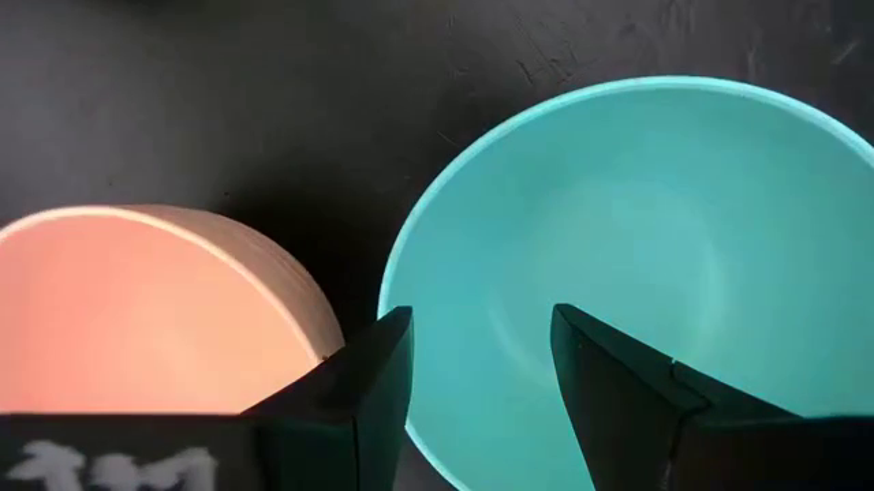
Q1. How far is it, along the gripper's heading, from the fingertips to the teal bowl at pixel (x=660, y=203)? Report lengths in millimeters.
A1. That'd be 66 mm.

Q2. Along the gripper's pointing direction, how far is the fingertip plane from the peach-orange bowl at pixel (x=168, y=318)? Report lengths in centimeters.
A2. Close to 9.4 cm.

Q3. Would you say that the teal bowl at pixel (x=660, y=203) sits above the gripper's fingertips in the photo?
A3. Yes.

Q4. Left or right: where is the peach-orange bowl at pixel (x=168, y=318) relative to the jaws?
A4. Left, judging by the image.

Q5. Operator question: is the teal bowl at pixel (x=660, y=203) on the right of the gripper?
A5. Yes.

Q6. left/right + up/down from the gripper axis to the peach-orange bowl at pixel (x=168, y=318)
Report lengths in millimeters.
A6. Go 144 mm left and 53 mm down.

